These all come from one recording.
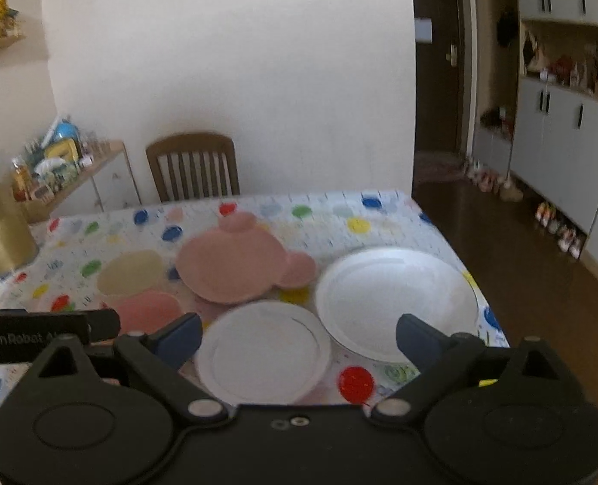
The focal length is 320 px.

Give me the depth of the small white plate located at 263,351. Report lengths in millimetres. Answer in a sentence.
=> The depth of the small white plate located at 263,351 is 358 mm.
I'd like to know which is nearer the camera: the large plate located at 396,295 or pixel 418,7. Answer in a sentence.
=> Out of the large plate located at 396,295 and pixel 418,7, closest to the camera is the large plate located at 396,295.
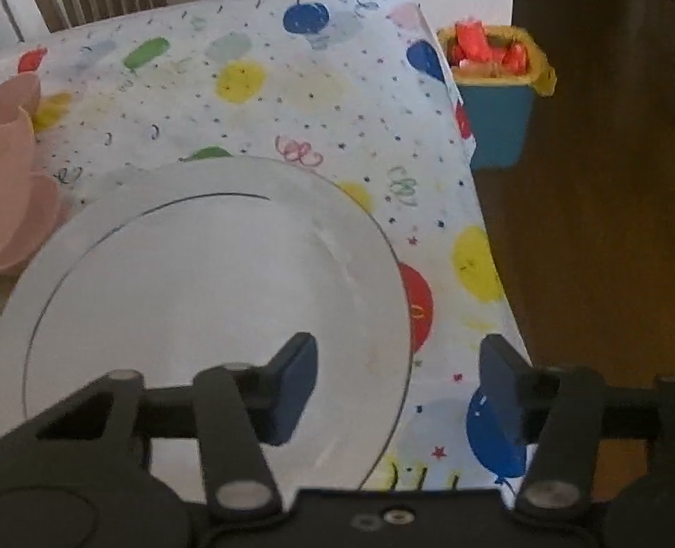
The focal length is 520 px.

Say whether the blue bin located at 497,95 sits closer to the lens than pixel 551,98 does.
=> yes
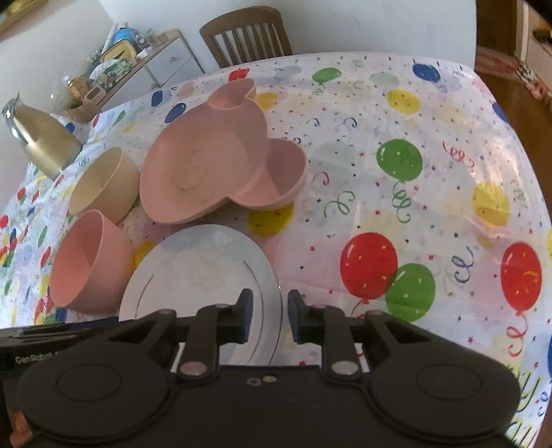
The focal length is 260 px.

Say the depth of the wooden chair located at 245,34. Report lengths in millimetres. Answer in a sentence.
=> As far as I can tell, the wooden chair located at 245,34 is 852 mm from the camera.
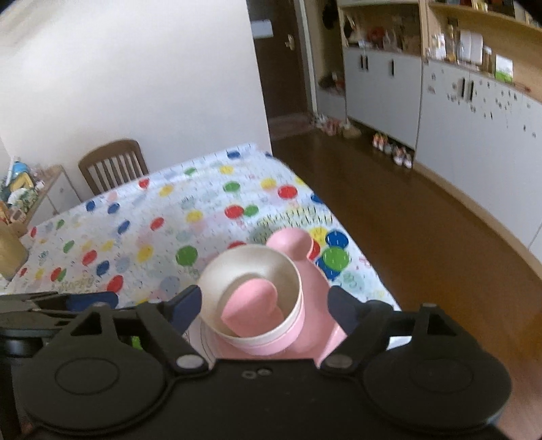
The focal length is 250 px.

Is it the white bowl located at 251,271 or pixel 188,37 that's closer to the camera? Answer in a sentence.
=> In the depth comparison of the white bowl located at 251,271 and pixel 188,37, the closer one is the white bowl located at 251,271.
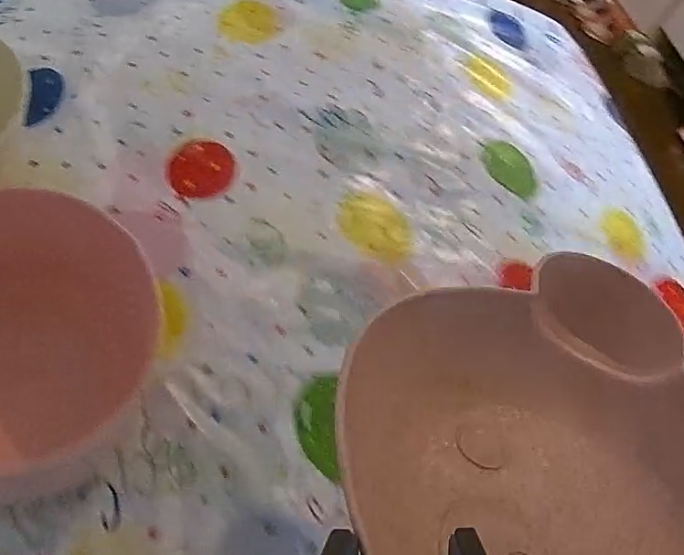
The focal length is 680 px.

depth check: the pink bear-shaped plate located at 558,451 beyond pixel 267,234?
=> no
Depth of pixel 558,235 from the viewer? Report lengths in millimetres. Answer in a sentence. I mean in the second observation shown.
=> The image puts pixel 558,235 at a depth of 1116 mm.
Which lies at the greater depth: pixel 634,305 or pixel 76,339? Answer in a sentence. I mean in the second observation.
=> Between pixel 634,305 and pixel 76,339, the object deeper in the scene is pixel 634,305.
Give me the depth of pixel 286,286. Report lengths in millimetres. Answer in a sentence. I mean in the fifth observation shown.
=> From where the picture was taken, pixel 286,286 is about 323 mm away.
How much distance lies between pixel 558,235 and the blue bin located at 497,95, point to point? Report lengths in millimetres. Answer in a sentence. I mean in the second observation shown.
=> The blue bin located at 497,95 lies at a distance from pixel 558,235 of about 349 mm.
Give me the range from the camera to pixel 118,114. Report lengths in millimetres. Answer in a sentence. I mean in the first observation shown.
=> The image puts pixel 118,114 at a depth of 1181 mm.
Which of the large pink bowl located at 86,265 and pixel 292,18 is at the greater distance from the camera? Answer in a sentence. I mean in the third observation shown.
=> Of the large pink bowl located at 86,265 and pixel 292,18, the more distant from the viewpoint is pixel 292,18.
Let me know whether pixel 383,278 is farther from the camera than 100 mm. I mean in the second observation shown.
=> yes
